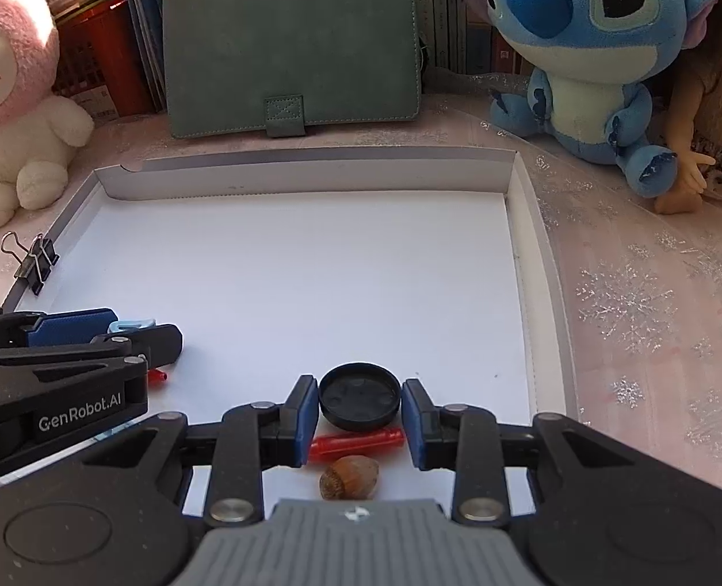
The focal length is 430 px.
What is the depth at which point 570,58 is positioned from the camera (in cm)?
21.3

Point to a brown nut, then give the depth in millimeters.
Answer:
(349,477), 148 millimeters

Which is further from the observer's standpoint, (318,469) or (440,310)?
(440,310)

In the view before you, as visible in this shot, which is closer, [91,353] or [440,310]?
[91,353]

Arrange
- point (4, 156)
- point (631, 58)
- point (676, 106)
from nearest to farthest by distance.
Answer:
point (631, 58), point (676, 106), point (4, 156)

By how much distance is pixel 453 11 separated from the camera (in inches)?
12.62

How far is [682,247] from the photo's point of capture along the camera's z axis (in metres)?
0.222

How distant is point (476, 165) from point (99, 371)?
0.223 meters

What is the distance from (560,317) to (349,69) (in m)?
0.243

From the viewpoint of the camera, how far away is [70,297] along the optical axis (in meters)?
0.235

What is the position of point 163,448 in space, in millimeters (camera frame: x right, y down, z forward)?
(-39, 31, 74)

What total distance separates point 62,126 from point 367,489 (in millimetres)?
394

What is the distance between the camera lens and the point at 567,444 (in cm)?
7.5

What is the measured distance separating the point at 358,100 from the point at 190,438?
0.944ft

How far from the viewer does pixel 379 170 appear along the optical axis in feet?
0.836

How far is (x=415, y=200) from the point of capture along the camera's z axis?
0.256m

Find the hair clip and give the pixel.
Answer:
[131,326]

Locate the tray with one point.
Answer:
[305,262]

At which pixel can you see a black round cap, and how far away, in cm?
(360,397), 17.2 cm

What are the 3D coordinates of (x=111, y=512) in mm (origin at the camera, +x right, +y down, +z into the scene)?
(-37, 33, 50)

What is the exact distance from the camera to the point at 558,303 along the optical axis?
16.9cm
